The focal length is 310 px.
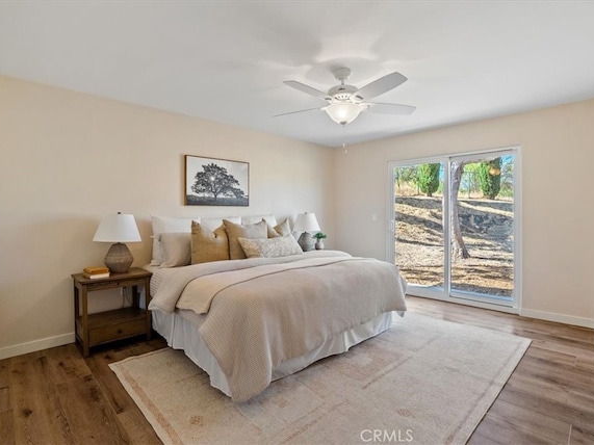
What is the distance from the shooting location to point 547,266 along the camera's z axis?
358 cm

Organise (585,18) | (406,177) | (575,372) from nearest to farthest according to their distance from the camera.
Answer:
1. (585,18)
2. (575,372)
3. (406,177)

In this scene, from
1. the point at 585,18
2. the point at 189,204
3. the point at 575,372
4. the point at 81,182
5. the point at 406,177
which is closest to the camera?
the point at 585,18

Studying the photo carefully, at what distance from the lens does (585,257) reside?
11.0 feet

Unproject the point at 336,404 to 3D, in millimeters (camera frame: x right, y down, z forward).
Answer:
(254, 1172, 2002)

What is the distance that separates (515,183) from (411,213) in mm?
1405

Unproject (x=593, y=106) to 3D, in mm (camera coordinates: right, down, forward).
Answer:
(3129, -1224, 3266)

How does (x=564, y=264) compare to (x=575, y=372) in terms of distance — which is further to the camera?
(x=564, y=264)

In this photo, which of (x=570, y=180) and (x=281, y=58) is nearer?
(x=281, y=58)

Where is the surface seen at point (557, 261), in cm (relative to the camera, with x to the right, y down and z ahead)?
(295, 44, 352)

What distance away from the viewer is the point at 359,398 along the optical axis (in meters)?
2.06

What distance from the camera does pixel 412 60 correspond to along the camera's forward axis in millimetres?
2451

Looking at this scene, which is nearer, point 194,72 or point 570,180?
point 194,72

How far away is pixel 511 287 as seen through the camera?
3918 millimetres

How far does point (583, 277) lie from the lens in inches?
132

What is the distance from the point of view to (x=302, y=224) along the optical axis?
4683mm

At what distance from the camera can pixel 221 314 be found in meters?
2.04

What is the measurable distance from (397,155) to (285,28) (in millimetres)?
3294

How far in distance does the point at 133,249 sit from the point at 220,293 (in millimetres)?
1799

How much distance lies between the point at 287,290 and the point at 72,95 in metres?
2.82

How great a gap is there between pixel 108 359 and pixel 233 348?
144 cm

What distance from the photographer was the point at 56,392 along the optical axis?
2.16m

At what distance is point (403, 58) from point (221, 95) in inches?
69.2
